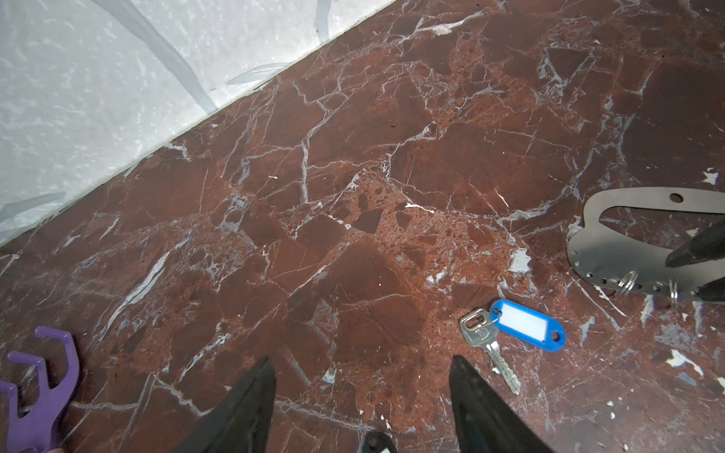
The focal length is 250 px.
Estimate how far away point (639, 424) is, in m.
0.154
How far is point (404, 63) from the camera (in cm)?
32.0
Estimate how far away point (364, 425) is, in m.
0.183
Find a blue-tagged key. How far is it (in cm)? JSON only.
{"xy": [534, 327], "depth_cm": 18.2}
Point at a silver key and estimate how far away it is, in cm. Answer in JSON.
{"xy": [482, 334], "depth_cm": 18.8}
